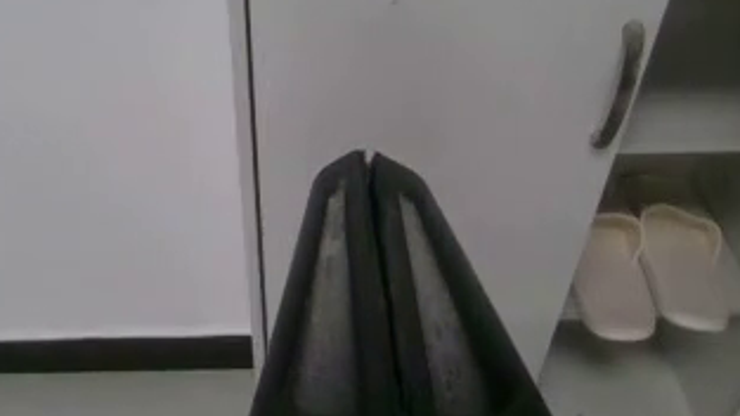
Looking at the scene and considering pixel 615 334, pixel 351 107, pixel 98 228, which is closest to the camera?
pixel 351 107

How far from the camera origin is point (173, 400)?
3.514ft

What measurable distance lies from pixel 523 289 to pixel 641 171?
1.244 ft

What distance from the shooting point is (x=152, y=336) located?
1.057 m

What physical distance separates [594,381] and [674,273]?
23.0 centimetres

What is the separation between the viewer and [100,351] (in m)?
1.062

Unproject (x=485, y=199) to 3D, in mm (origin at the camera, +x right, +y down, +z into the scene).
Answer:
(80, -6, 560)

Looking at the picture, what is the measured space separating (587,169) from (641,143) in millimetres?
117

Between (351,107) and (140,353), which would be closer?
(351,107)

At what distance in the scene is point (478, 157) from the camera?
20.91 inches

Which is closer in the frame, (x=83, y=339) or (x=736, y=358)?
(x=736, y=358)

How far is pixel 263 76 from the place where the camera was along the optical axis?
0.459 metres

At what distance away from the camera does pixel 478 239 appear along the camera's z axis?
1.908ft

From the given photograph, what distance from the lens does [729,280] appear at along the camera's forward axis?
840mm

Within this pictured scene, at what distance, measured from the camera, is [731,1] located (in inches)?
31.96

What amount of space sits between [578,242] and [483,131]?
14.3 centimetres

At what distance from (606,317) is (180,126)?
1.553ft

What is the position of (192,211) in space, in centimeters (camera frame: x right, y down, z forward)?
(-21.2, 0.4, 91.4)

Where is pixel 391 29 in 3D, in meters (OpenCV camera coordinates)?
(0.011, -0.102, 0.450)

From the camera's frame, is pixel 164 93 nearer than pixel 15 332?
Yes

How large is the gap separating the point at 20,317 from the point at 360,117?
731 millimetres

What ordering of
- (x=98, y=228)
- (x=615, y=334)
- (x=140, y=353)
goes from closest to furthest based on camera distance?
(x=615, y=334), (x=98, y=228), (x=140, y=353)

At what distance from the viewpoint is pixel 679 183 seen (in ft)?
3.072
